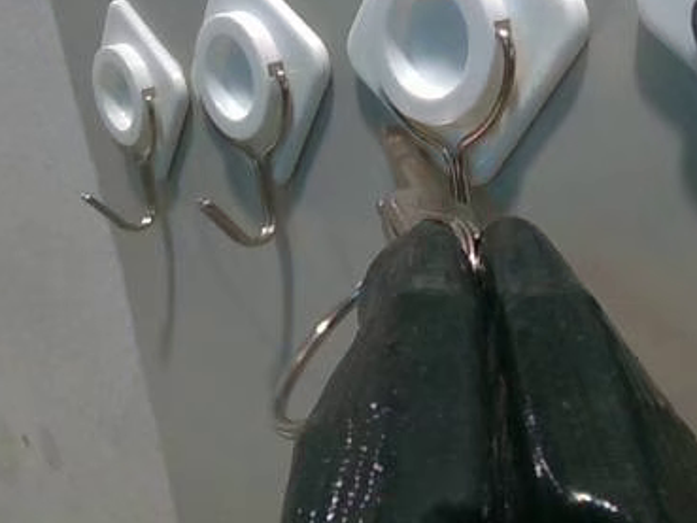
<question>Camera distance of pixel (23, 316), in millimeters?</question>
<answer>375 mm</answer>
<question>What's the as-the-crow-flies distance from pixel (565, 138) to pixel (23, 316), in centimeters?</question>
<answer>32.4 cm</answer>
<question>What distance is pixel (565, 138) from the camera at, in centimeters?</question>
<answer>11.5 cm</answer>
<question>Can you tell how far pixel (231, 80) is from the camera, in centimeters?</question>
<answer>16.9 cm</answer>
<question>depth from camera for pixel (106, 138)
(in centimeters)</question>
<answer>24.5 cm</answer>
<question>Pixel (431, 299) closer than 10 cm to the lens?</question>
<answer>yep</answer>
